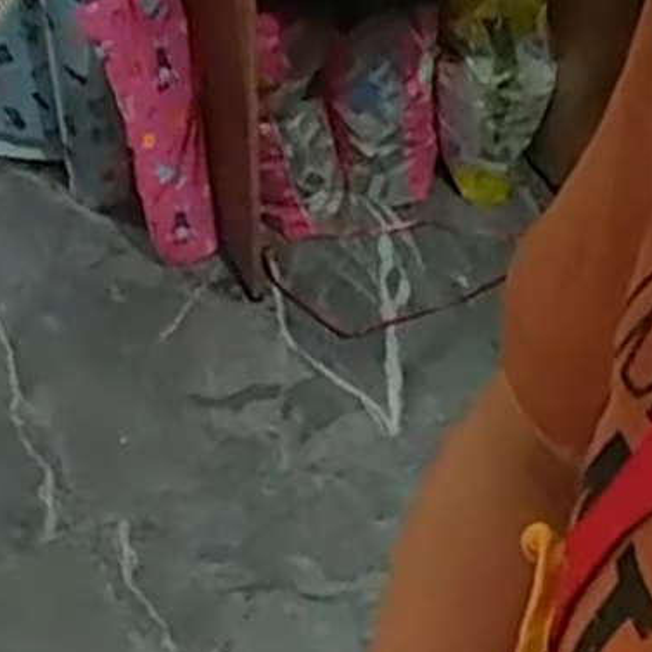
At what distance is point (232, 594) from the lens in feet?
5.231

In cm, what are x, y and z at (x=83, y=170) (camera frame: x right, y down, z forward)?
(-40.7, -26.1, 207.8)

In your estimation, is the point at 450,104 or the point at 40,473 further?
the point at 450,104

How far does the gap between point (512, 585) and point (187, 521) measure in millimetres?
1349

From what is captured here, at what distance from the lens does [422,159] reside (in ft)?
6.972

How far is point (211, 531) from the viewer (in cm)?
165.5

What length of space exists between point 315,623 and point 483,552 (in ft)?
4.078

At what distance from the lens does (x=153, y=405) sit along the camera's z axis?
5.952ft

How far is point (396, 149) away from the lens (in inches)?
82.39

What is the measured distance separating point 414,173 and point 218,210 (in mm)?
365

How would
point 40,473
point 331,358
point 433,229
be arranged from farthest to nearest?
point 433,229, point 331,358, point 40,473

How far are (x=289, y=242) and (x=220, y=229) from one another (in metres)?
0.125

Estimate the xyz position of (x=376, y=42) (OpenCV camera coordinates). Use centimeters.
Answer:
(8.1, -45.3, 195.2)

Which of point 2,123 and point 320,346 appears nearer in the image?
point 320,346

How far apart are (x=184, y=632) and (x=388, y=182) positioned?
35.90 inches

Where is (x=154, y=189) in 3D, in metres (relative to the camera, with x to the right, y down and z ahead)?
(-0.268, -0.214, 1.931)

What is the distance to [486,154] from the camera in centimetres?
214.6

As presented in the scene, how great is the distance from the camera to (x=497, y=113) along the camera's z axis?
2097mm

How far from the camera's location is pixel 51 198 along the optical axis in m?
2.177

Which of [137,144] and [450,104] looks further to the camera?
[450,104]

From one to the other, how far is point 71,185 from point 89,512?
0.697 metres

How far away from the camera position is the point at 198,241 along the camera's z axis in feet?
6.623

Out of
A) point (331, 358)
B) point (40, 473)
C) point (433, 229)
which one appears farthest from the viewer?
point (433, 229)
